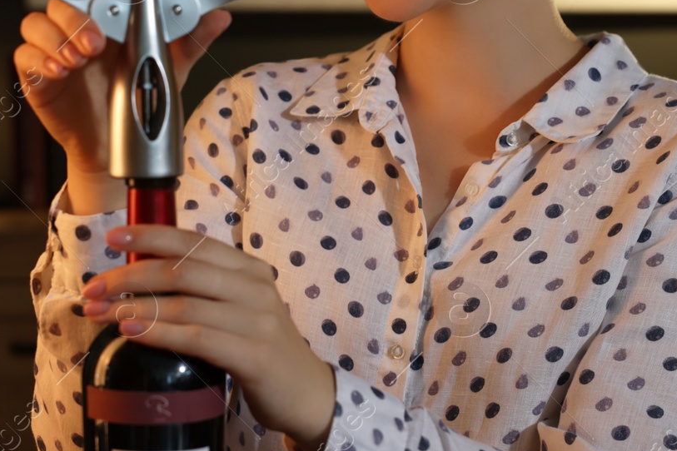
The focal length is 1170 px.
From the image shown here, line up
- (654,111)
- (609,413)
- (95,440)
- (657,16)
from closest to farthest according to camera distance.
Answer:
(95,440)
(609,413)
(654,111)
(657,16)

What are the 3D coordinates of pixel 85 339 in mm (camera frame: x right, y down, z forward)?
(-218, 98, 1008)

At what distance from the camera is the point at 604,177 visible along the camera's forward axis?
4.15ft

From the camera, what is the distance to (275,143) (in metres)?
1.38

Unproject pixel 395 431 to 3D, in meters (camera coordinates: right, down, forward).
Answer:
(0.04, 0.14, 0.84)

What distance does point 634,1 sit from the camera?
101 inches

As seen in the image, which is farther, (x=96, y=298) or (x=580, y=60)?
(x=580, y=60)

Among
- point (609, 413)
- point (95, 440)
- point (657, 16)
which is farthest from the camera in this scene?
point (657, 16)

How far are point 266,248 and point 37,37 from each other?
59cm

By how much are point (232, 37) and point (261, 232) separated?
52.4 inches

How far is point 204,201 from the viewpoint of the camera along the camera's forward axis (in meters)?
1.35

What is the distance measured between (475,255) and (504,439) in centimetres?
20

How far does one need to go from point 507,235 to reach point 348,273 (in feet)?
0.58

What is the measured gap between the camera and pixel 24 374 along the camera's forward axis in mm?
2144

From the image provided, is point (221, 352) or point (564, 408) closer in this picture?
point (221, 352)

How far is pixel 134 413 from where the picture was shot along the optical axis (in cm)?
63

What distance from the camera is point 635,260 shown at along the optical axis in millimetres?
1191

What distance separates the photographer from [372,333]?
1275mm

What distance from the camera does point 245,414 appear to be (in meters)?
1.27

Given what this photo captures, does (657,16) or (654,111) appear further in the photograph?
(657,16)

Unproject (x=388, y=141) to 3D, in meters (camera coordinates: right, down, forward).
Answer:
(0.06, -0.10, 1.32)

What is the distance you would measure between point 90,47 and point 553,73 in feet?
2.52

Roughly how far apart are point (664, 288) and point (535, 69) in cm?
35
